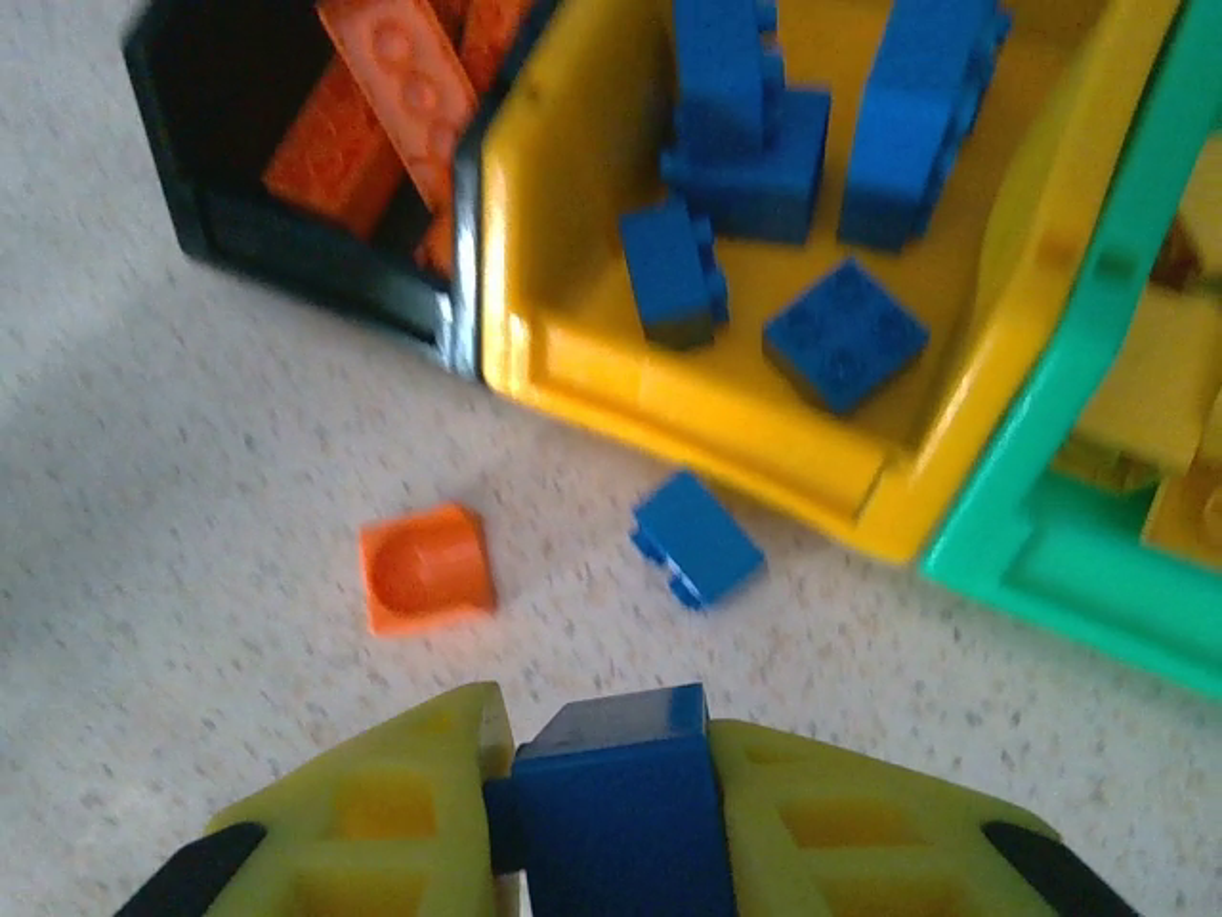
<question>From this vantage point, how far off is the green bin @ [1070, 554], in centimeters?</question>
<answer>15.1 cm</answer>
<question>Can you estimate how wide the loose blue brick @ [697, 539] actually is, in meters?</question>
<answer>0.021 m</answer>
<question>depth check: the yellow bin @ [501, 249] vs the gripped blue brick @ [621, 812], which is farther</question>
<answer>the yellow bin</answer>
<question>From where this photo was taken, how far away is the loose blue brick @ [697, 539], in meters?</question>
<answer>0.185 m</answer>
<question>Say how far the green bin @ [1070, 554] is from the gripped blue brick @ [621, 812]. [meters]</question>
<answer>0.127 m</answer>
